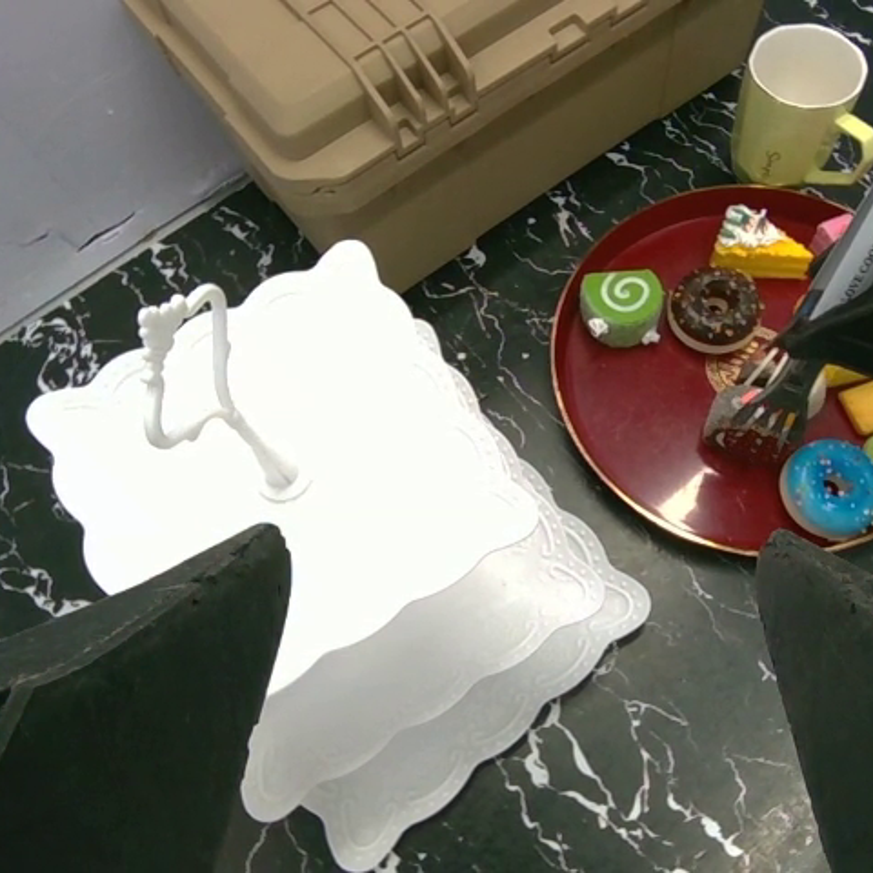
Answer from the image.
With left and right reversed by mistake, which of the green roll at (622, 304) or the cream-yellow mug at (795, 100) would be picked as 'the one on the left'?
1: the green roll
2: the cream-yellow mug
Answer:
2
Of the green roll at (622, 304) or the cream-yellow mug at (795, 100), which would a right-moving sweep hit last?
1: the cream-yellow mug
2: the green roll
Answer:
1
